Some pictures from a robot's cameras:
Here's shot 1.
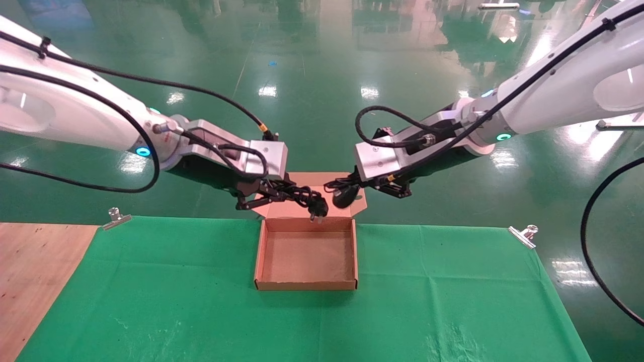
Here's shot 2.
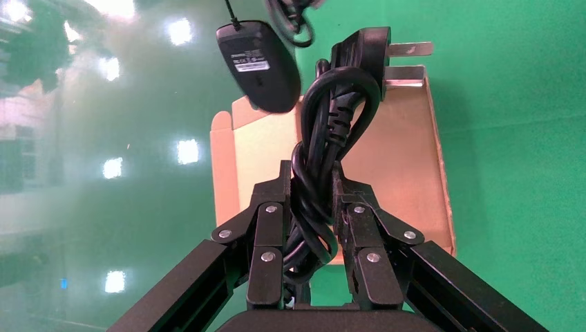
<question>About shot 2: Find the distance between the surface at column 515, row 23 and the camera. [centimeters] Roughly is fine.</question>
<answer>38 cm from the camera.</answer>
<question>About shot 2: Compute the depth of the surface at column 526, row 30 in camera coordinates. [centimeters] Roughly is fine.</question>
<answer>It's about 38 cm away.</answer>
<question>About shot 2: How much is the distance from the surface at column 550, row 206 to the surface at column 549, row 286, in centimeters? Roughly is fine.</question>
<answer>Looks like 9 cm.</answer>
